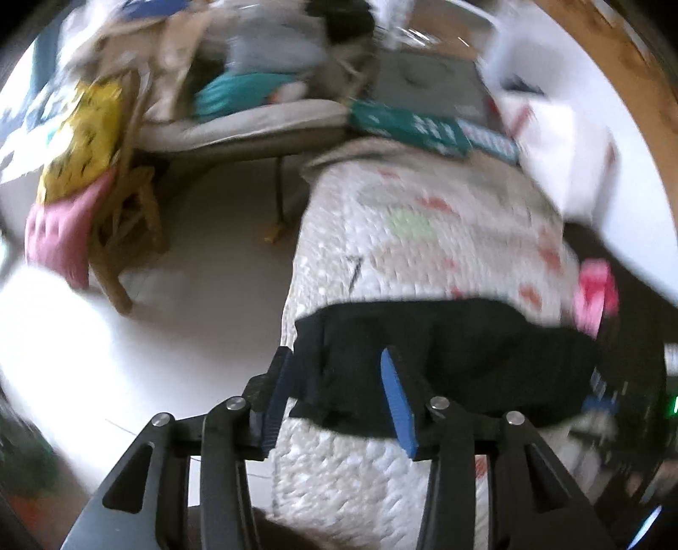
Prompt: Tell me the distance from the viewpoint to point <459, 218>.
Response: ~18 in

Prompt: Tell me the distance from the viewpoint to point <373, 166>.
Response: ~21 in

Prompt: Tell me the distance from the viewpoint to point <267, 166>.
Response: ~44 in

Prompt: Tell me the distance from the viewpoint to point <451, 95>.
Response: ~24 in

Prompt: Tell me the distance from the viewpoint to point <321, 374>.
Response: ~10 in

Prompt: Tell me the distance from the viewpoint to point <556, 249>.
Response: ~19 in

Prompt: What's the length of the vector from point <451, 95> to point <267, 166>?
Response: ~34 in

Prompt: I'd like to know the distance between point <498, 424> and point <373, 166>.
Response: ~22 in

